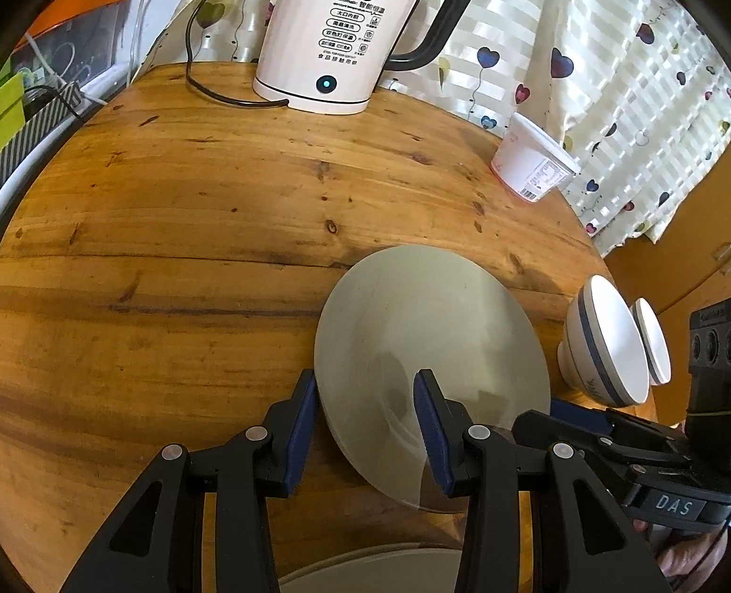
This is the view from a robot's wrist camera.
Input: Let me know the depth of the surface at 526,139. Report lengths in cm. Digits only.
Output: 27.8
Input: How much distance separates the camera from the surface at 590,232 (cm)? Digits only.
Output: 77.7
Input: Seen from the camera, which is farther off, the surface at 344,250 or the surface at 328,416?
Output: surface at 344,250
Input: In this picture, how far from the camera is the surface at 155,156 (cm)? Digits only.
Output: 16.1
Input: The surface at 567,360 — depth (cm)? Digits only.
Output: 17.9
